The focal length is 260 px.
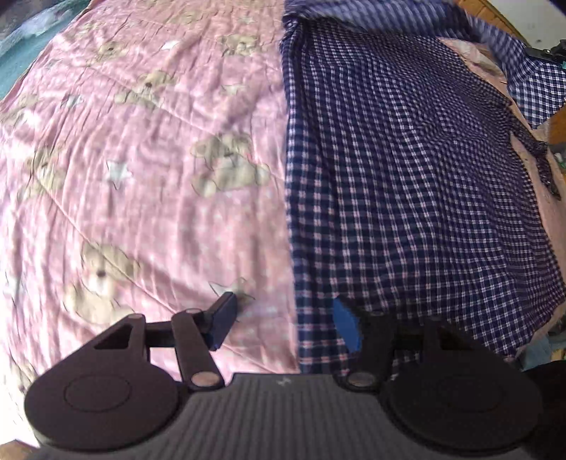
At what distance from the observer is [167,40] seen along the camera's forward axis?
0.202 metres

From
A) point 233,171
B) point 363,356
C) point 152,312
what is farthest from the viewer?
point 233,171

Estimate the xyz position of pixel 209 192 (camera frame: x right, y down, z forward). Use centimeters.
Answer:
(-4.6, -2.8, 15.3)

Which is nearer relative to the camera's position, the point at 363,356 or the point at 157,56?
the point at 363,356

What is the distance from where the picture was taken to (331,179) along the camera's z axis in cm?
17.2

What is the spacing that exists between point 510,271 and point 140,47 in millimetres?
426

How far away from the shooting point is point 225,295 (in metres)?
0.128

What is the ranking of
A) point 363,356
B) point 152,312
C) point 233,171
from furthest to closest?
point 233,171, point 152,312, point 363,356

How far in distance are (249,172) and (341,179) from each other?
62mm

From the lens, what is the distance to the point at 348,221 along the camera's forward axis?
0.538 feet

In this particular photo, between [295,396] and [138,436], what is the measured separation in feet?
0.119

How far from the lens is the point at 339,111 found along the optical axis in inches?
7.82

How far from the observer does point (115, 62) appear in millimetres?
180

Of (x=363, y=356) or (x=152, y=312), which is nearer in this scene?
(x=363, y=356)

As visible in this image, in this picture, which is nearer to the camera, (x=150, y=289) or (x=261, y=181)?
(x=150, y=289)

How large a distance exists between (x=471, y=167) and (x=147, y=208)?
279 mm

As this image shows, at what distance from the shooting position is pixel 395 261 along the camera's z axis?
160mm

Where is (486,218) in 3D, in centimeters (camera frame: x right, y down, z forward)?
(17.9, -1.9, 18.4)

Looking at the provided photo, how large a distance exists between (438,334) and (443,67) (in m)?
0.421

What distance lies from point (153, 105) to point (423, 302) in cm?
24.4

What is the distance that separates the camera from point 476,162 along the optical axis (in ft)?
0.700

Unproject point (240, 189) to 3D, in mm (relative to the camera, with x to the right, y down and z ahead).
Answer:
(-27, -30, 158)

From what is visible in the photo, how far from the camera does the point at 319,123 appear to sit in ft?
0.617
